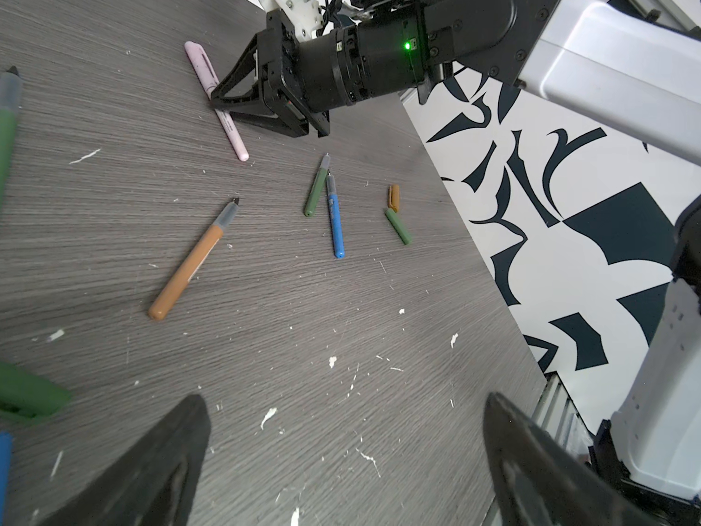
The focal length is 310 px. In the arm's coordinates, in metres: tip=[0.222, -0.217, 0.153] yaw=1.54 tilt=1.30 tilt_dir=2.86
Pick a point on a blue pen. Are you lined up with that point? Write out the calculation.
Blue pen: at (331, 180)
Spot straight below the gripper: (173, 468)
Offset right in the picture ≈ 0.093 m
Offset up in the picture ≈ 0.296 m
Picture right, in the arm's axes = (cos(yaw), sin(yaw)) = (cos(1.54), sin(1.54)) = (0.031, 1.000)
Picture up, in the arm's axes = (-sin(yaw), cos(yaw)) = (-1.000, 0.031)
Move = offset right × picture right + offset up × picture up = 0.093 × (0.031, 1.000) + 0.296 × (-1.000, 0.031) = (-0.293, 0.102) m
Target = tip + move = (0.222, -0.217) + (-0.293, 0.102) = (-0.071, -0.115) m
Distance to move = √((-0.293)² + 0.102²) = 0.310 m
Lined up (within 0.02 m)? 0.310 ≥ 0.02, so no
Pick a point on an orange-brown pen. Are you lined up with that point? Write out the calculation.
Orange-brown pen: at (176, 285)
Spot straight below the gripper: (173, 468)
Offset right in the picture ≈ -0.035 m
Offset up in the picture ≈ 0.093 m
Picture right, in the arm's axes = (cos(yaw), sin(yaw)) = (cos(1.54), sin(1.54)) = (0.031, 1.000)
Picture up, in the arm's axes = (-sin(yaw), cos(yaw)) = (-1.000, 0.031)
Move = offset right × picture right + offset up × picture up = -0.035 × (0.031, 1.000) + 0.093 × (-1.000, 0.031) = (-0.094, -0.032) m
Target = tip + move = (0.222, -0.217) + (-0.094, -0.032) = (0.128, -0.249) m
Distance to move = √((-0.094)² + (-0.032)²) = 0.099 m
Lined up (within 0.02 m)? 0.099 ≥ 0.02, so no
